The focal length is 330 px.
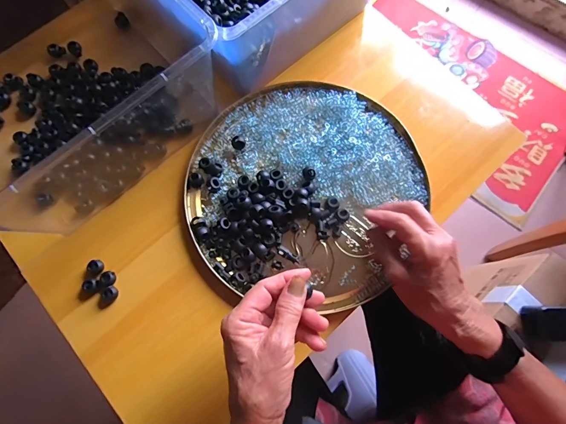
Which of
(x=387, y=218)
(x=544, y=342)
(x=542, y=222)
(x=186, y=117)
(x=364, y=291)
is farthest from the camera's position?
(x=542, y=222)

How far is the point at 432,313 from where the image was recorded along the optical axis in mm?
315

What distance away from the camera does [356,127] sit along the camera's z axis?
0.422 metres

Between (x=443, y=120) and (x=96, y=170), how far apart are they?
460 mm

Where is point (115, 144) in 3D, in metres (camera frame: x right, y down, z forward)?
(-0.214, -0.086, 0.418)

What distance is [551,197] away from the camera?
3.161 feet

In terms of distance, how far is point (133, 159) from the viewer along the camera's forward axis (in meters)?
0.418

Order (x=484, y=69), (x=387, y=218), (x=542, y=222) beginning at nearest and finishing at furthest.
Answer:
(x=387, y=218)
(x=542, y=222)
(x=484, y=69)

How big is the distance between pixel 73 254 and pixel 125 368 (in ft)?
0.489

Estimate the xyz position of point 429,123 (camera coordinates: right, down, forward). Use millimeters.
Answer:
(199, -120, 444)

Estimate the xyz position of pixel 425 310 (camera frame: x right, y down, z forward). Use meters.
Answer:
(0.138, 0.096, 0.319)

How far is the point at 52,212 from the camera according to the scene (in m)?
0.404

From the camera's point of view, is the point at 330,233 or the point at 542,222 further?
the point at 542,222

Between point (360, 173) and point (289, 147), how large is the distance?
0.316ft

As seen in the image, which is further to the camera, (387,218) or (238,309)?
(387,218)

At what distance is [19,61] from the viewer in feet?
1.500

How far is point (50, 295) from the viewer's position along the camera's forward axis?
380 millimetres

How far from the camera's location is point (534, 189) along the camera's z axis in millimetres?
959

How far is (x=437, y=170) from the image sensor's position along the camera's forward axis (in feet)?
1.418

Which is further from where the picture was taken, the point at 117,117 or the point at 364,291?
the point at 364,291

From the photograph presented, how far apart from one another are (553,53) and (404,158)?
1.078m

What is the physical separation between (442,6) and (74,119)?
4.048 ft

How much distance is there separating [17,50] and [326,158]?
45.9 cm
